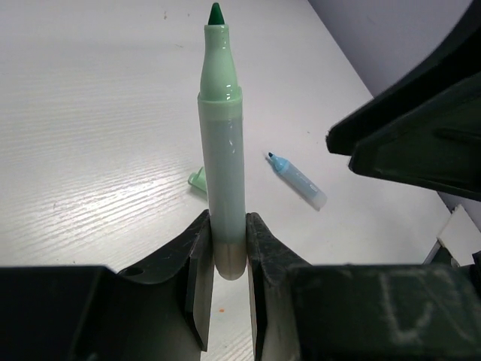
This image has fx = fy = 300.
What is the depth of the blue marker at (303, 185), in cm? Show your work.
Real size ~ 10.6 cm
Edges: (268, 153), (323, 204)
Apparent size = sqrt((323 - 268)**2 + (204 - 153)**2) = 75 px
Depth = focal length * real size / apparent size = 300 * 10.6 / 75 = 42.4 cm
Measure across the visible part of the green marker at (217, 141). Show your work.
Real size ~ 1.3 cm
Edges: (202, 142), (242, 140)
Apparent size = sqrt((242 - 202)**2 + (142 - 140)**2) = 40 px
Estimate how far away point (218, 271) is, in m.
0.10
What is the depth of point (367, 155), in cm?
12.4
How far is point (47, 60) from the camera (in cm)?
28.5
